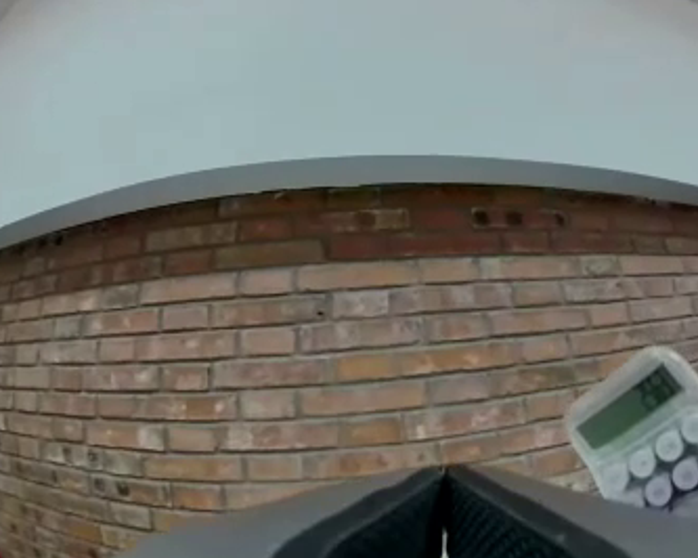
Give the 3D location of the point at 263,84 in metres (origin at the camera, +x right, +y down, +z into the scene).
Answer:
(-0.180, -0.374, 0.592)

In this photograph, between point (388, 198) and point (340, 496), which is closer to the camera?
point (340, 496)

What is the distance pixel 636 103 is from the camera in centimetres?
51.5

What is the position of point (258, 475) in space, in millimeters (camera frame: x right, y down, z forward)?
(-183, 352, 533)

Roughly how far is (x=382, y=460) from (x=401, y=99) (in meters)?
0.658

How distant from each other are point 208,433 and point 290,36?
2.675 ft

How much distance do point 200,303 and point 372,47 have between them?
2.027 ft

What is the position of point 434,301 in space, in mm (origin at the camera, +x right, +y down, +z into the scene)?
(161, 41, 582)

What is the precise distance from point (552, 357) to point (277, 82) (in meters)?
0.763

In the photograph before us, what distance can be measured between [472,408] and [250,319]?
1.482 ft

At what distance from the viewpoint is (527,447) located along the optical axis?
47.6 centimetres

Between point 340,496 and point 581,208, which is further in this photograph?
point 581,208

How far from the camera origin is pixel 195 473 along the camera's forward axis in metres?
0.549

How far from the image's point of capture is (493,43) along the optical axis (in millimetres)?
582

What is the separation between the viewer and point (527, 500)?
64mm

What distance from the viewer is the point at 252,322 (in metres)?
0.616

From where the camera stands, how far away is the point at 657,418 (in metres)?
0.112

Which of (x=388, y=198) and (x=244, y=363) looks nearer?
(x=244, y=363)

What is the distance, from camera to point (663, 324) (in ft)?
1.623

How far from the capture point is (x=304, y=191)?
26.71 inches

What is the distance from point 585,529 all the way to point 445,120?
0.606 metres
